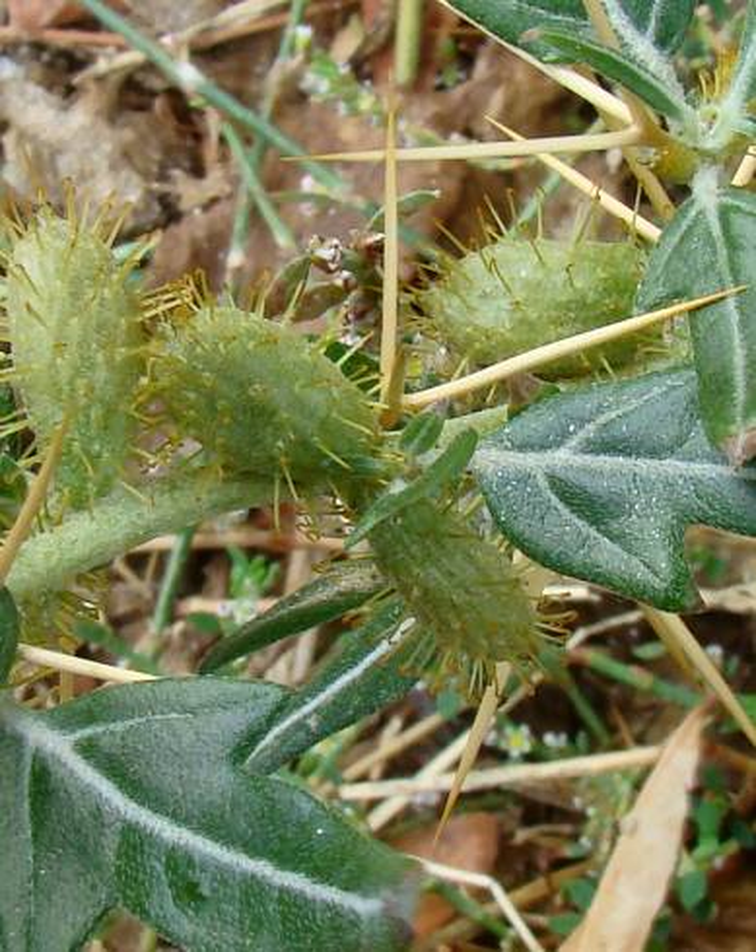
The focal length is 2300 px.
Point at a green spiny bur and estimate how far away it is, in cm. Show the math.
Location: (74, 350)
Opposite edges: (47, 210), (98, 494)
Size in the image = √((98 − 47)² + (494 − 210)²) = 289 px
Real size ≈ 1.2 cm
Distance from the camera = focal length × real size ÷ size in the image = 2300 × 1.2 ÷ 289 = 9.6 cm
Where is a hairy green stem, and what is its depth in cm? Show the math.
Location: (125, 527)
Opposite edges: (8, 576), (271, 480)
Size in the image = √((271 − 8)² + (576 − 480)²) = 280 px
Real size ≈ 1.2 cm
Distance from the camera = focal length × real size ÷ size in the image = 2300 × 1.2 ÷ 280 = 9.9 cm
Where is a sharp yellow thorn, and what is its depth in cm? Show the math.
Location: (498, 146)
Opposite edges: (288, 158), (638, 138)
Size in the image = √((638 − 288)² + (158 − 138)²) = 351 px
Real size ≈ 1.5 cm
Distance from the camera = focal length × real size ÷ size in the image = 2300 × 1.5 ÷ 351 = 9.8 cm
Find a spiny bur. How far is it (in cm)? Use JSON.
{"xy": [535, 300], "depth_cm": 10.6}
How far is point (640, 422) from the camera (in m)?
0.099
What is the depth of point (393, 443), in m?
0.097
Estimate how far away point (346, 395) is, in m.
0.096
